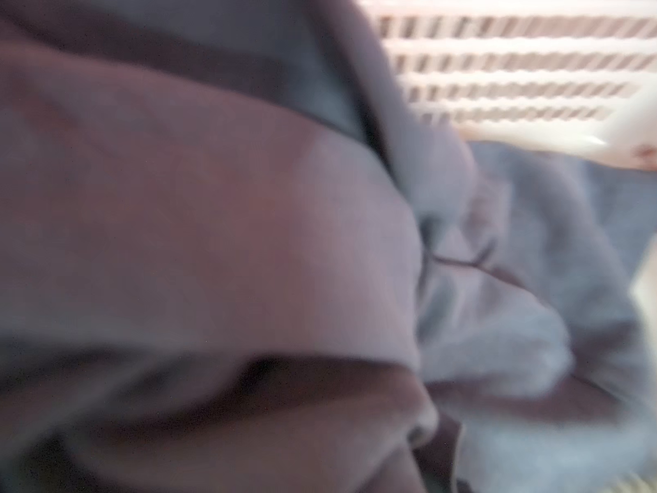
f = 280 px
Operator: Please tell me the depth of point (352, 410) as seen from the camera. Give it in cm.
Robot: It's 6.6 centimetres away.
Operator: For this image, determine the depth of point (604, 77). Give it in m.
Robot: Maybe 0.129 metres.
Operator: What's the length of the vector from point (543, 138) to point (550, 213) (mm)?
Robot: I'd say 41 millimetres.
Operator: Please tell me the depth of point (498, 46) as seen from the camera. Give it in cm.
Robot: Maybe 11.1 centimetres.
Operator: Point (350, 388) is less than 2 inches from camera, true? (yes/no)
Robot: No
